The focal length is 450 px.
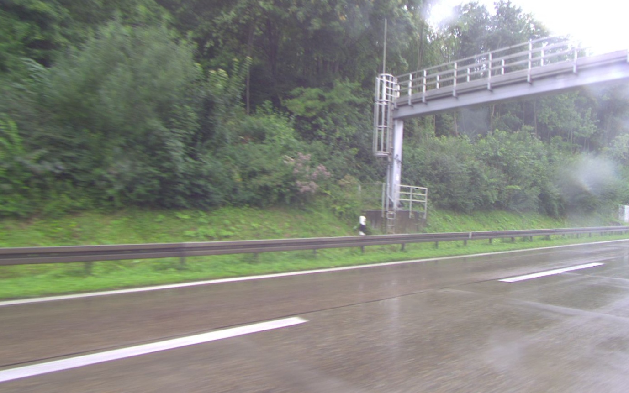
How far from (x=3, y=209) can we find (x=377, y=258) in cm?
1030

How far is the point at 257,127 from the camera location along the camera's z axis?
64.6 ft

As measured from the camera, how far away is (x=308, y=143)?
2200 cm

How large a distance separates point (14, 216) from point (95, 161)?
2645mm

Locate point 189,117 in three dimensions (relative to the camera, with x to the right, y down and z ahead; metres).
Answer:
(-4.22, -2.57, 15.39)

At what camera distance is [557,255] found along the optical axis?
15.8 m

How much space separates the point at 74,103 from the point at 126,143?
195 cm

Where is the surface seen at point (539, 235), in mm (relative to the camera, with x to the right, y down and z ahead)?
(11324, 1906, 22784)

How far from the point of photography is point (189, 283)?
9.21 m

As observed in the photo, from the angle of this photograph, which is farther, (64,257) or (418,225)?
(418,225)

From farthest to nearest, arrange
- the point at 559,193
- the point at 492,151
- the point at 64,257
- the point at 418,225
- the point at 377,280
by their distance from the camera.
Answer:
1. the point at 559,193
2. the point at 492,151
3. the point at 418,225
4. the point at 377,280
5. the point at 64,257

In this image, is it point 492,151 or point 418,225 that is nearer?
point 418,225

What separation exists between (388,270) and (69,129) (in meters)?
9.93

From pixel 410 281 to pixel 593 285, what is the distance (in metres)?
3.66

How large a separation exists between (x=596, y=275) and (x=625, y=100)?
6263 cm

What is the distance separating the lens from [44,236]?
11.9 metres

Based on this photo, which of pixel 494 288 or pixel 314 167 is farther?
pixel 314 167

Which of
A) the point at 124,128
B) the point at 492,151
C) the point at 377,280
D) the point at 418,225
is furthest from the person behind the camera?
the point at 492,151

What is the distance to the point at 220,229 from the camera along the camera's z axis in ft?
49.0

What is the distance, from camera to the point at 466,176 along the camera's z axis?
1032 inches

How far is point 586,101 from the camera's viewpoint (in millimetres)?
59698

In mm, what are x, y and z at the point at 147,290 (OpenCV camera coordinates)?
(-3035, 1658, 8194)

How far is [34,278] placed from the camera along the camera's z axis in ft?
28.2
